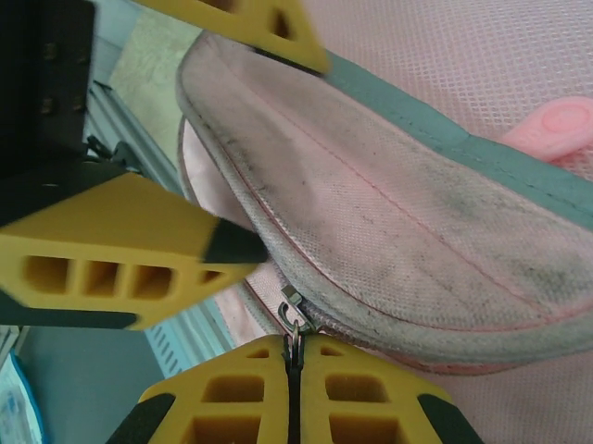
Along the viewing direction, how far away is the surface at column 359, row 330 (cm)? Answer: 8.3 centimetres
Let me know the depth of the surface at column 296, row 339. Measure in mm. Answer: 85 millimetres
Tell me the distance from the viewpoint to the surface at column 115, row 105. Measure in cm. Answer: 57.1 centimetres
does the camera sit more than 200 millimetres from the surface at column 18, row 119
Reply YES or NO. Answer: NO
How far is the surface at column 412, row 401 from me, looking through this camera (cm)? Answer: 6.1 centimetres
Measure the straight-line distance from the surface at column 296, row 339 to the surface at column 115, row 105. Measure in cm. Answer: 60.4 centimetres
